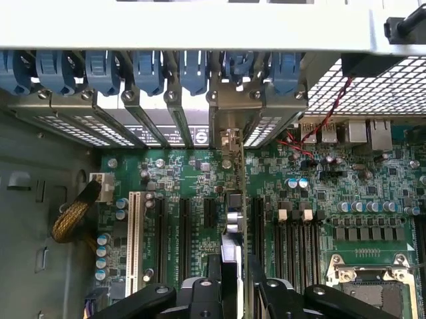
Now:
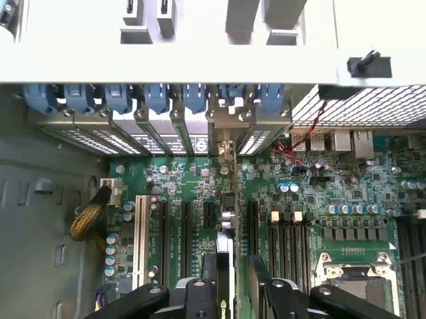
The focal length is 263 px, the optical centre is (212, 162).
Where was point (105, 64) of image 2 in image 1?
[79, 26]
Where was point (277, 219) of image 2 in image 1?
[285, 218]
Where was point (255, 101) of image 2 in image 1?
[265, 81]
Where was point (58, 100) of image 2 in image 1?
[32, 79]
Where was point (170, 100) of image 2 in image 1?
[165, 79]
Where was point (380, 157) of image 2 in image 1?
[397, 150]
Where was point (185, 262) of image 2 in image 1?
[183, 265]
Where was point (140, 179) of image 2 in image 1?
[134, 174]
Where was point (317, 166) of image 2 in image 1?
[329, 159]
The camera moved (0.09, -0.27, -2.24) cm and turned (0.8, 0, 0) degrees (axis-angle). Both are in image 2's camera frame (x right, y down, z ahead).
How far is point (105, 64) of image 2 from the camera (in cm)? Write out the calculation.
Same point in image 1: (79, 26)
Lens distortion: small
Corrected for the turn = (79, 26) rotated by (-0.8, 0, 0) degrees = (80, 31)
Disparity in y = 31 - 64 = -33 px
Pixels from centre = 31 - 162 = -131 px
Depth = (focal length · move down - pixels from centre · move ahead) / disparity = (263 · (-0.27) - (-131) · (-2.24)) / (-33) = (-71.01 - 293.44) / (-33) = -364.45 / (-33) = 11.0 cm
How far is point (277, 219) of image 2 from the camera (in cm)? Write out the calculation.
Same point in image 1: (285, 218)
Lens distortion: small
Corrected for the turn = (285, 218) rotated by (-0.8, 0, 0) degrees = (285, 222)
Disparity in x = 285 - 277 = 8 px, too small to triangulate
Estimated depth ≈ 23.1 cm
